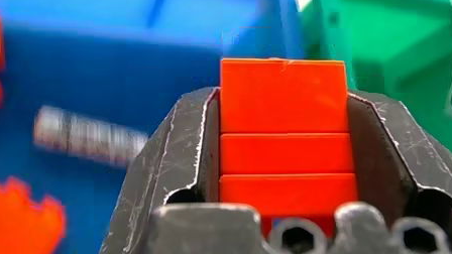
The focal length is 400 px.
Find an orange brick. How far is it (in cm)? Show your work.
Position in the image: (284, 117)
Endpoints: (220, 96), (346, 96)
Span in pixels = 346 − 220 = 126 px
True span ≈ 2.9 cm
Distance from the camera = focal length × true span ÷ span in pixels = 400 × 2.9 ÷ 126 = 9.2 cm
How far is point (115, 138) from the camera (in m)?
0.19
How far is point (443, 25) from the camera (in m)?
0.25
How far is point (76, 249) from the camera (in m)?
0.16
